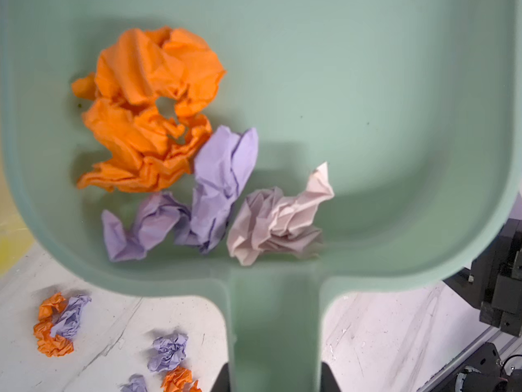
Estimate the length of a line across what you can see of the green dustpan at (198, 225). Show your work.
Physical span ≈ 12.5 cm
Opposite edges: (27, 225), (502, 225)
Span in the image = 502 − 27 = 475 px
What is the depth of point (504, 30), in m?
0.076
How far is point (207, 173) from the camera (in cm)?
9.1
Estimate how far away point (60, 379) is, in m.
0.304
